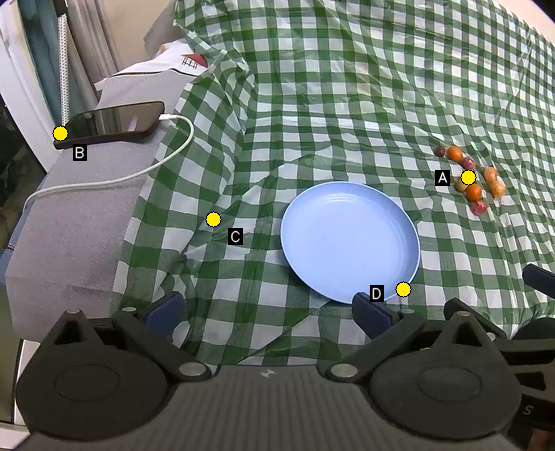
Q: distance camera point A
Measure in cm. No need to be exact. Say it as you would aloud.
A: Forty-one centimetres
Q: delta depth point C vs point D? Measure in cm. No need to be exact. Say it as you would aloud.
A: Five centimetres
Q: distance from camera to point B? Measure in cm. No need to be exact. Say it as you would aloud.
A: Twenty-five centimetres
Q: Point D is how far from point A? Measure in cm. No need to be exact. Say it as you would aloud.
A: Thirty-one centimetres
